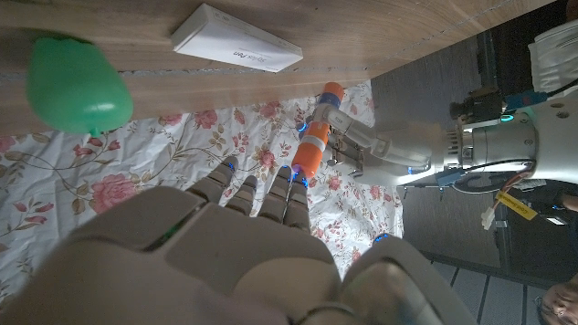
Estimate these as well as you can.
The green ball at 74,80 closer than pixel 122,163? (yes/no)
Yes
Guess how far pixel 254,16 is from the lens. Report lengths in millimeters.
That's 223mm.
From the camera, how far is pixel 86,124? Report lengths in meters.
It's about 0.186m away.
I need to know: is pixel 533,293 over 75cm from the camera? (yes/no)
Yes
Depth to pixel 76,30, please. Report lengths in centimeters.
Approximately 17.6cm.
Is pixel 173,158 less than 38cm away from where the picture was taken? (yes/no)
No
